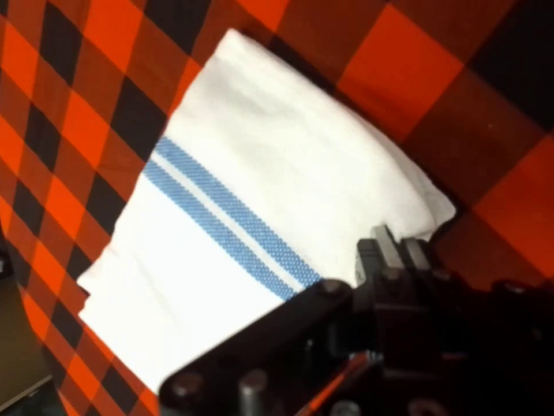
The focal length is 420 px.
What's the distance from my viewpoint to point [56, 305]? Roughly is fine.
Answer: 427 mm.
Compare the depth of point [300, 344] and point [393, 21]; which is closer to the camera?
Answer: Point [300, 344].
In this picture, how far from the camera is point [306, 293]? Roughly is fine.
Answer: 118 mm.
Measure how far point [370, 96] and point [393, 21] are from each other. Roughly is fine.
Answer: 32 mm.
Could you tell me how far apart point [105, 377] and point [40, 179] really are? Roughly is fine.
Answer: 195 mm.
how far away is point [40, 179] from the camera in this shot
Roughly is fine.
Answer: 370 mm.
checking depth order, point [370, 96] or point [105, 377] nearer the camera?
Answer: Point [370, 96].
